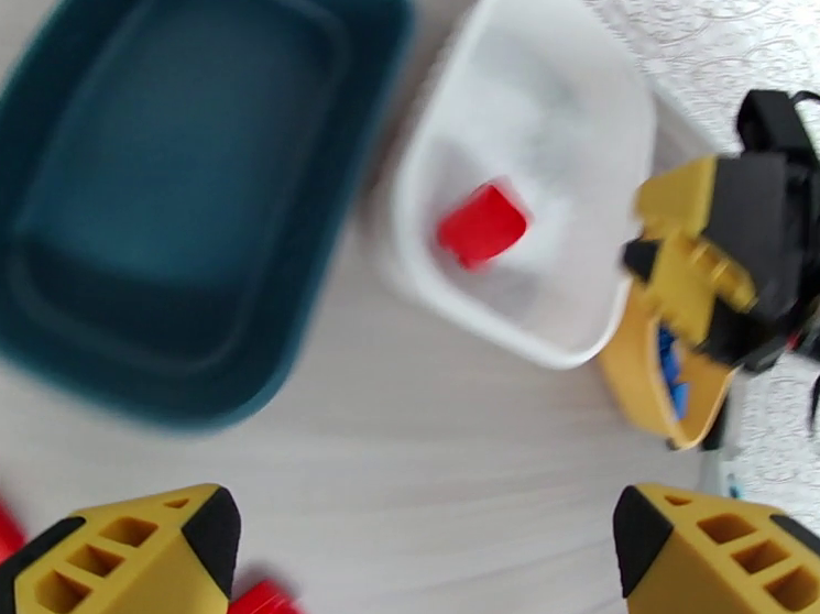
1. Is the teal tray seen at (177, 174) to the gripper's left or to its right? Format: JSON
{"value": "left"}
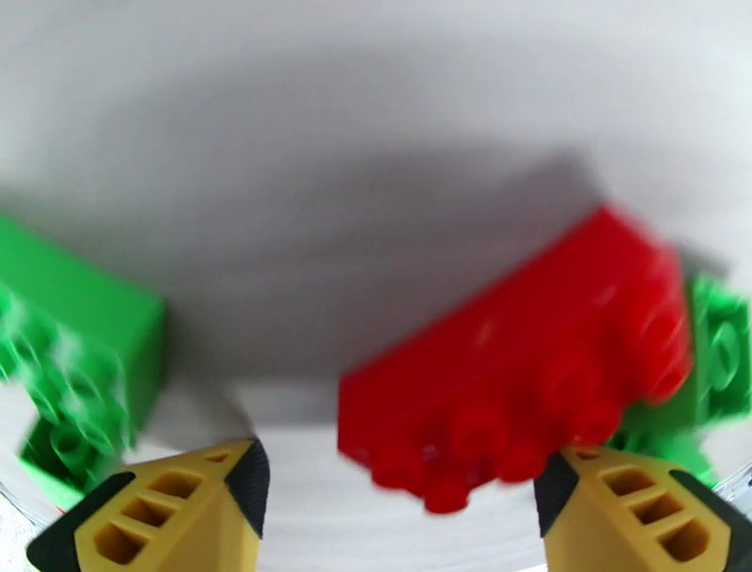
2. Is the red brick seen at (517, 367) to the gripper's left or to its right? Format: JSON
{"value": "right"}
